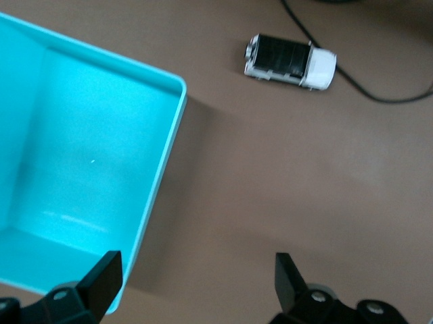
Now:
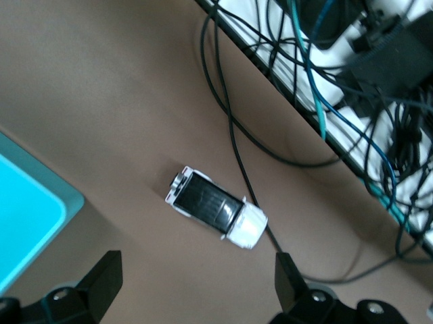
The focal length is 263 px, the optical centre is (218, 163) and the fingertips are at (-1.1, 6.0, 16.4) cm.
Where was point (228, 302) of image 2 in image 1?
[323, 140]
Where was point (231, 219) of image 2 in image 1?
[303, 63]
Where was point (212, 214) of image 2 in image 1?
[286, 64]
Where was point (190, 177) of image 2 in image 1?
[258, 40]
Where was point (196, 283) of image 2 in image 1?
[292, 133]
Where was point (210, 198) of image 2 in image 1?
[280, 51]
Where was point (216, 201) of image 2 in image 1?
[286, 52]
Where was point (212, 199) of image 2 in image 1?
[282, 52]
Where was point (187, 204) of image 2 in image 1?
[263, 61]
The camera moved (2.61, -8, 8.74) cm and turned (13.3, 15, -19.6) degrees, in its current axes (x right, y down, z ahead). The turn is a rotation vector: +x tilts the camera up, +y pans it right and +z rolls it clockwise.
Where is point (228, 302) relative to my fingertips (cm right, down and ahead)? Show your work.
Match in image 1: (323, 140)
Lens distortion: small
Corrected for the turn = (323, 140) rotated by (-13.3, -15, 19.6) degrees = (243, 224)
Shift in y = 224 - 302 = -78 px
Pixels from centre = 224 - 163 = 61 px
Depth = (focal length * move down - pixels from centre * move ahead) / shift = (263 * (-8) - 61 * 8.74) / (-78) = (-2104 - 533.14) / (-78) = -2637.14 / (-78) = 33.8 cm
Right of the camera ≈ 1.3 cm
Down from the camera ≈ 18.1 cm
From the fingertips = (right, down, depth) - fingertips = (1.3, 18.1, 33.8) - (-1.1, 6.0, 16.4) = (2.4, 12.1, 17.4) cm
Between the fingers? no
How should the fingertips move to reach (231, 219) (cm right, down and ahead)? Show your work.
Match in image 1: (303, 63)
Lens distortion: small
Corrected for the turn = (303, 63) rotated by (-13.3, -15, 19.6) degrees = (246, 150)
Shift in y = 150 - 219 = -69 px
Pixels from centre = 150 - 163 = -13 px
Depth = (focal length * move down - pixels from centre * move ahead) / shift = (263 * (-8) - (-13) * 8.74) / (-69) = (-2104 - (-113.62)) / (-69) = -1990.38 / (-69) = 28.8 cm
Right of the camera = (x - centre x) * depth / focal length = (231 - 218) * 28.8 / 263 = 1.4 cm
Down from the camera = (y - centre y) * depth / focal length = (219 - 163) * 28.8 / 263 = 6.1 cm
From the fingertips = (right, down, depth) - fingertips = (1.4, 6.1, 28.8) - (-1.1, 6.0, 16.4) = (2.5, 0.1, 12.4) cm
Between the fingers? no
